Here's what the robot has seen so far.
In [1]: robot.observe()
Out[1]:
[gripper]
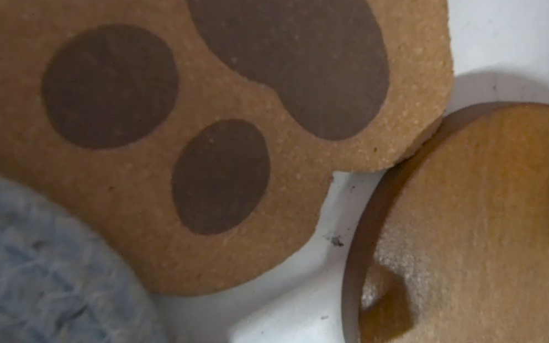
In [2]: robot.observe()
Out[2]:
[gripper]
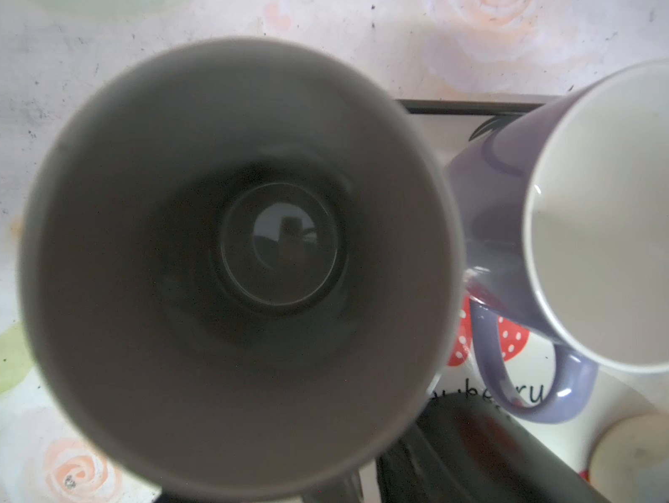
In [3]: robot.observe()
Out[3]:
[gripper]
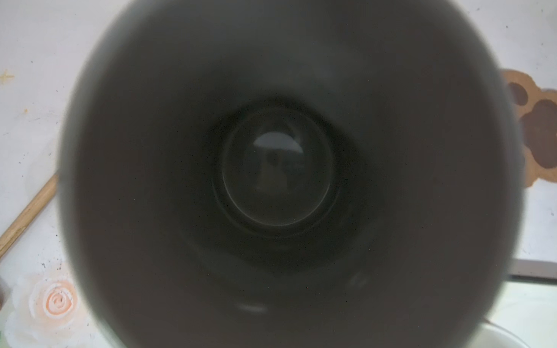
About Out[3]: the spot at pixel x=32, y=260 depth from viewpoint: 10.6 inches
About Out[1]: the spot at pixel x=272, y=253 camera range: 3.7 inches
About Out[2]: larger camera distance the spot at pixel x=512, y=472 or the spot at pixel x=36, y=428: the spot at pixel x=36, y=428
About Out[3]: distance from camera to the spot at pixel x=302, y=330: 2.8 inches
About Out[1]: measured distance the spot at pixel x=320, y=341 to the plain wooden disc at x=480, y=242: 2.2 inches
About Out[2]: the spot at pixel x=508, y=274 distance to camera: 3.8 inches
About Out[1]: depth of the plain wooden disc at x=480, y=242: 4.0 inches
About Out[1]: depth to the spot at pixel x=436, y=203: 3.8 inches
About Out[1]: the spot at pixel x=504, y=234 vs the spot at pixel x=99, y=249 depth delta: 1.0 inches
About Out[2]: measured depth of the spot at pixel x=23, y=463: 6.1 inches
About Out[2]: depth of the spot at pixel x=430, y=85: 6.7 inches
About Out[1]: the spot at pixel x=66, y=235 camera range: 3.0 inches
